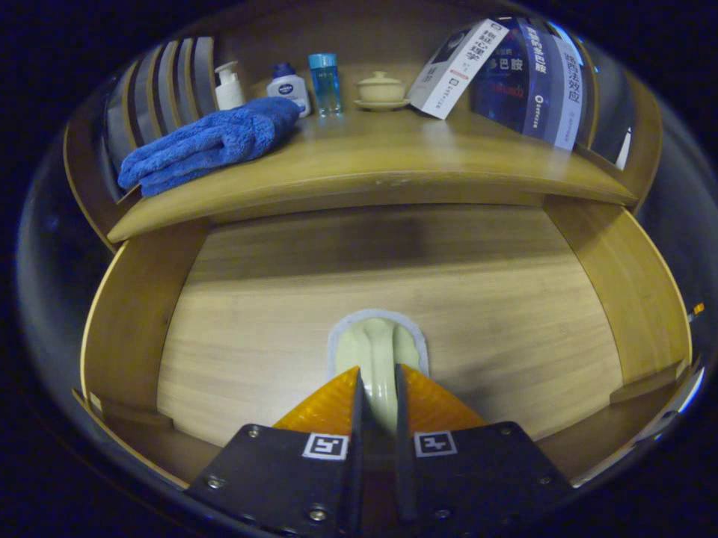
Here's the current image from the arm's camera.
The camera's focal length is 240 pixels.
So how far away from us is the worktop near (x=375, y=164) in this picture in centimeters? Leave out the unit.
13.5
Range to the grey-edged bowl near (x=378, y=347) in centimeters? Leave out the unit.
14.7
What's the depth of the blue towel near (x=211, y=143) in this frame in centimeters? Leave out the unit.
14.2
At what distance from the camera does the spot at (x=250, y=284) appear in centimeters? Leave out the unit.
23.4
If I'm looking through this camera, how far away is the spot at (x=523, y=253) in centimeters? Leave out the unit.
21.6
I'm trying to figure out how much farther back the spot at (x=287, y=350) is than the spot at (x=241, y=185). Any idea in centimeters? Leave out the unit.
4.4
